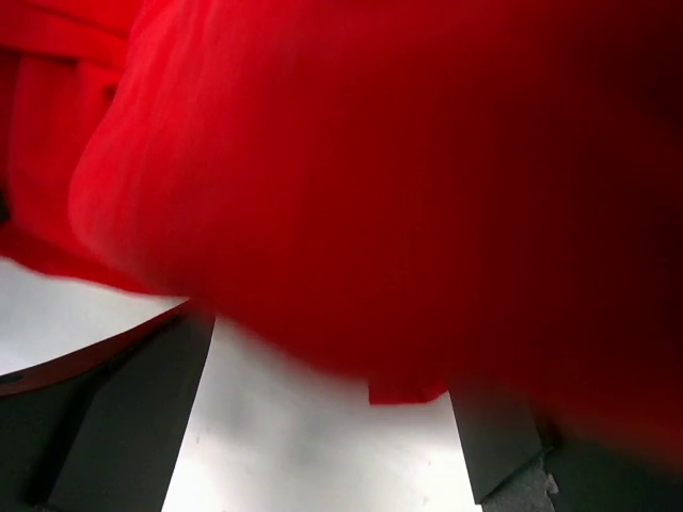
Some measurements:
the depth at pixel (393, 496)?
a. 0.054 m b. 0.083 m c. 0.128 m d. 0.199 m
d.
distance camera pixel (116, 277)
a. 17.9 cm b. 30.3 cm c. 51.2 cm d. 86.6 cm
a.
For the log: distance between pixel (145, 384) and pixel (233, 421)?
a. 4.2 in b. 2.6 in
a.
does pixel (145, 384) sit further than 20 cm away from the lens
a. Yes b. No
b.
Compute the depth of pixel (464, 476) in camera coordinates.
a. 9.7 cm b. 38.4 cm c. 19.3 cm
c.
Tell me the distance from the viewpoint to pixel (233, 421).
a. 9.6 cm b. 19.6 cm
b.
